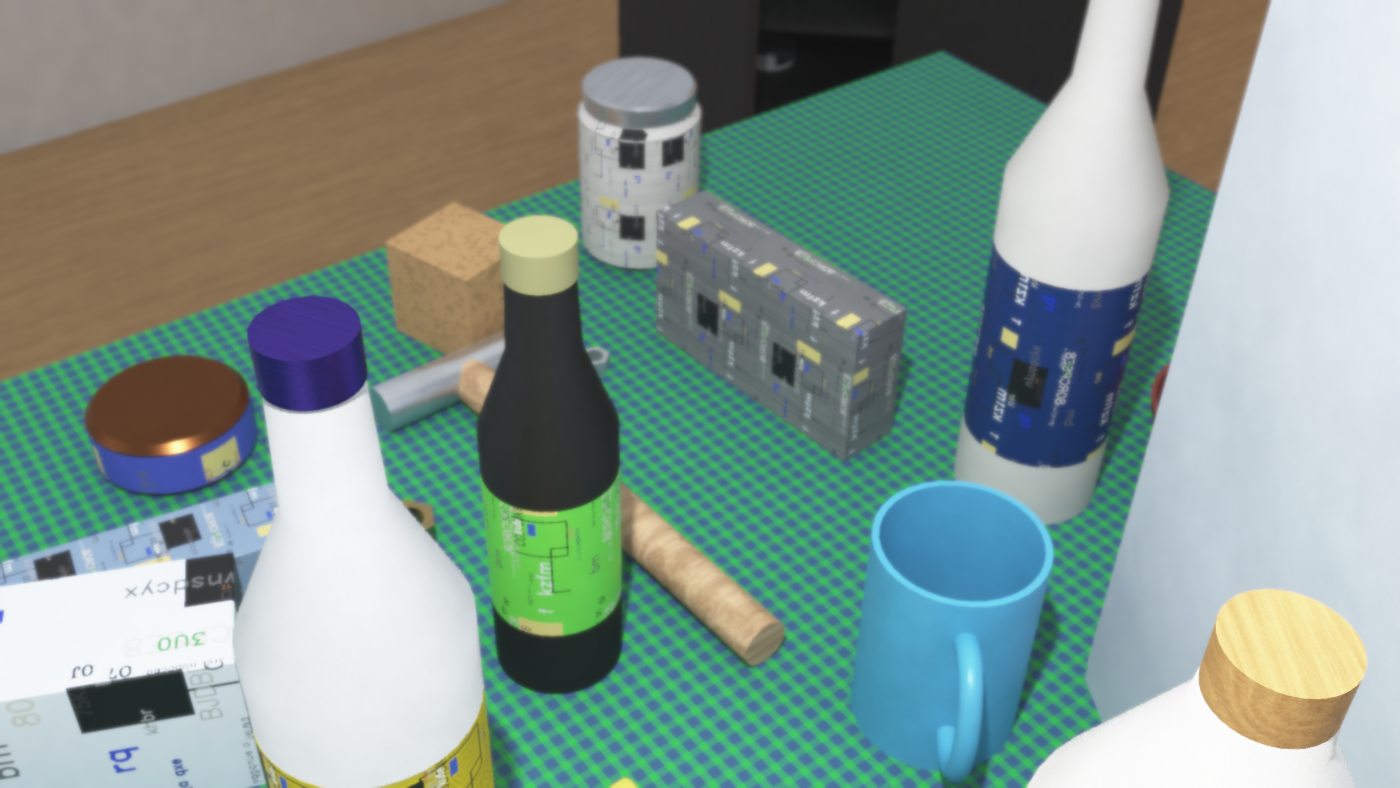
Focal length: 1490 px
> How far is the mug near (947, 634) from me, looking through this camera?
607 mm
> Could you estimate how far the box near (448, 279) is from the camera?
849 mm
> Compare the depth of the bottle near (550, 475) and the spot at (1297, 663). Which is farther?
The bottle near (550, 475)
